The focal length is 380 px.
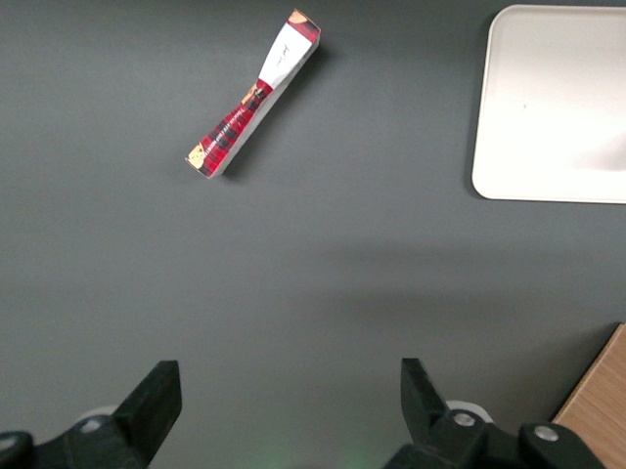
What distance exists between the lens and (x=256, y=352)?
0.62m

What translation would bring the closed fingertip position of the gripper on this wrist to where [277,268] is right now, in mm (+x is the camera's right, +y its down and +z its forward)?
(-47, -8, 425)

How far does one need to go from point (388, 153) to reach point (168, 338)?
1.484 ft

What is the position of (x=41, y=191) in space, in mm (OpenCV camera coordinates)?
(-399, -69, 549)

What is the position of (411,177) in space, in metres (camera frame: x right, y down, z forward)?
(0.143, -0.094, 0.569)

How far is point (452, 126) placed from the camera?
55.1cm

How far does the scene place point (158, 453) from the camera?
0.67m

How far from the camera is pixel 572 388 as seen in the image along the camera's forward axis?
647mm

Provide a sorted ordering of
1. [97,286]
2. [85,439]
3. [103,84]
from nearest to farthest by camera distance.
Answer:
[85,439], [103,84], [97,286]

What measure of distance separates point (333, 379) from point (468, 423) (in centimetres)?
56.6

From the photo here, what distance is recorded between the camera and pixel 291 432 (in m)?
0.66

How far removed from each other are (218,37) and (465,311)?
54.7 centimetres

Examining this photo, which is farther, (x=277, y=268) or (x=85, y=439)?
(x=277, y=268)

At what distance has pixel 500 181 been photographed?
22.41 inches

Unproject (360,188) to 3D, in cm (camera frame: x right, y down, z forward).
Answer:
(6.7, -7.8, 57.4)

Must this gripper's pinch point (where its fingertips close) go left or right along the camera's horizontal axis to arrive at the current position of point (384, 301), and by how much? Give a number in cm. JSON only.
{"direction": "right", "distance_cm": 12.2}

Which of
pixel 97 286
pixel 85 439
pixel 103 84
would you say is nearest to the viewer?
pixel 85 439

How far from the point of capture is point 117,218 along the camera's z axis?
56.3cm

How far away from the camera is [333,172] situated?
56.8 centimetres

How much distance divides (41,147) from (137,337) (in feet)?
1.04

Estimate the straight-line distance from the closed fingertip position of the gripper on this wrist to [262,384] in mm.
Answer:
515

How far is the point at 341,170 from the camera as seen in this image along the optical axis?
0.57 m

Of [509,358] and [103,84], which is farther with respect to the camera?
[509,358]

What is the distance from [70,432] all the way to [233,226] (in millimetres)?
484

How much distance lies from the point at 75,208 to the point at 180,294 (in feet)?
0.65

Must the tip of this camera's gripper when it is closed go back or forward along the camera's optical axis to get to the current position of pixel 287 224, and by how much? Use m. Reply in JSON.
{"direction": "forward", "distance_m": 0.414}
